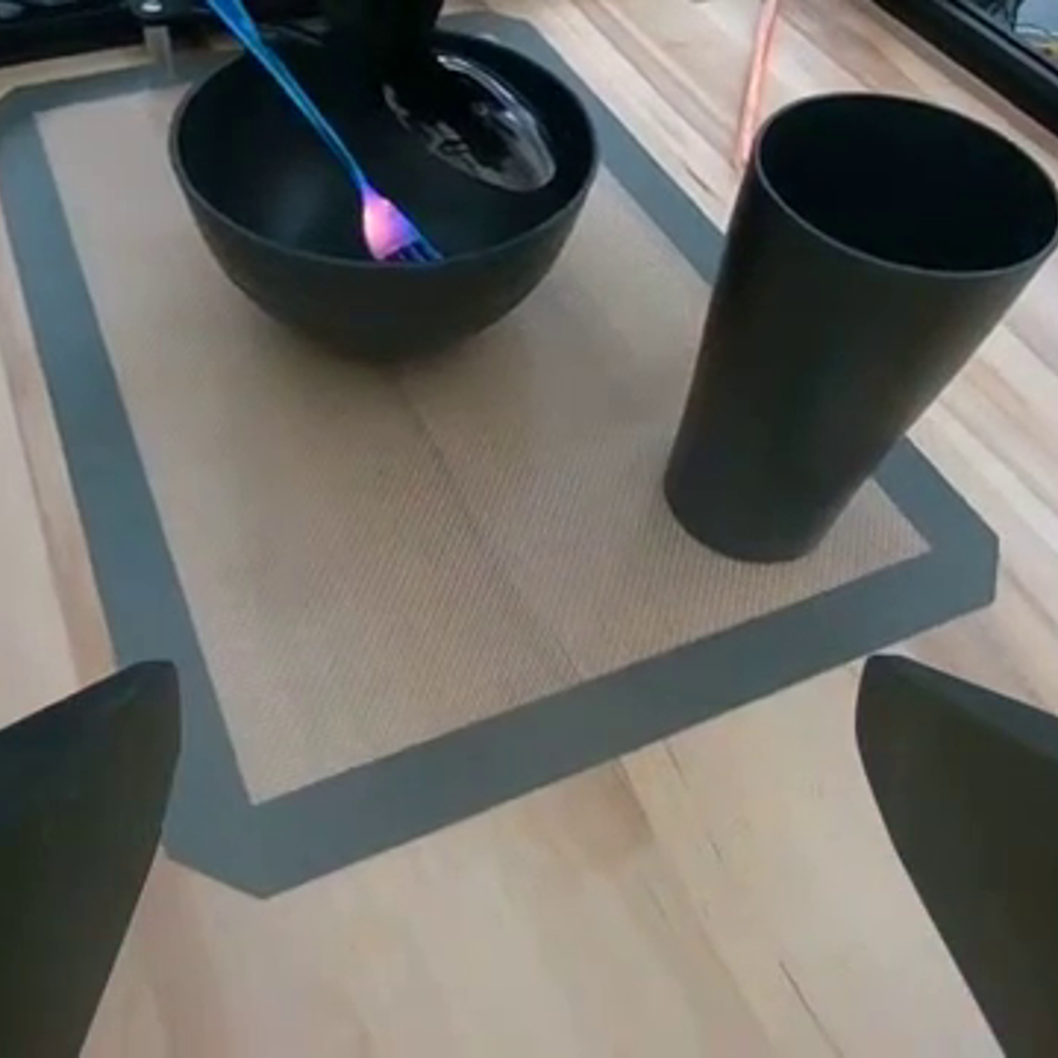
Tell me which of the dark upright cup at (x=856, y=327) and the dark bowl at (x=274, y=280) is more distant from the lens.
dark bowl
How far is the grey-edged mat at (x=95, y=442) from me, looking through this camera? Use cm. Just the number.
34.3
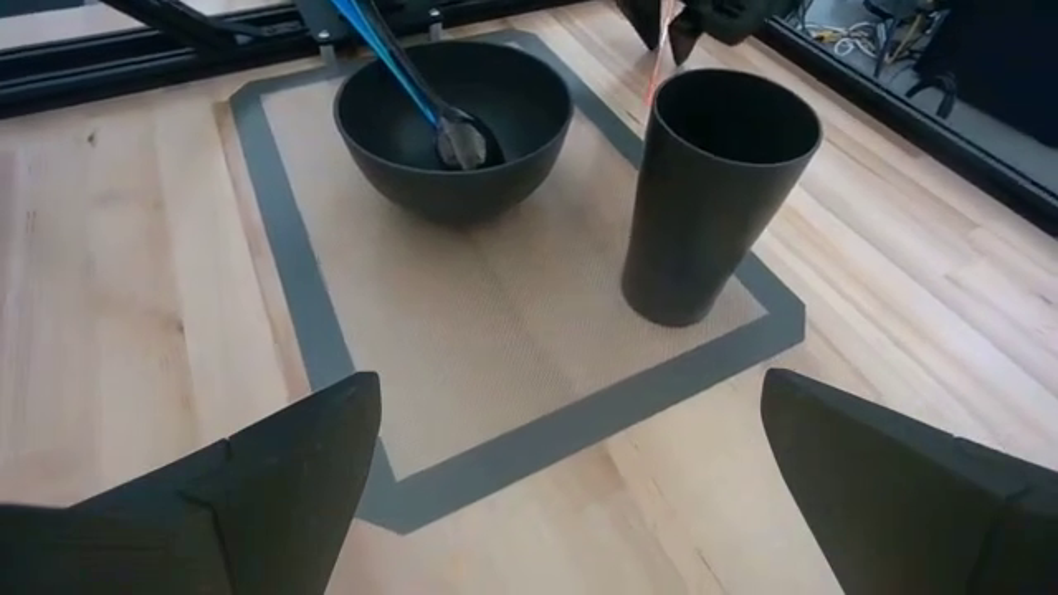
Tell me which of the bowl at (x=453, y=197) and the cup at (x=718, y=189) is more distant from the lens.
bowl
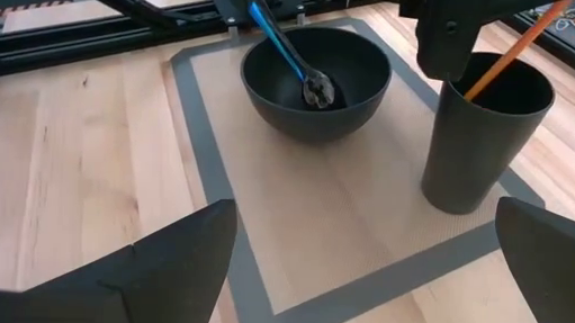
Tell me which of the cup at (x=481, y=131) and the bowl at (x=320, y=123) is more distant from the lens.
bowl
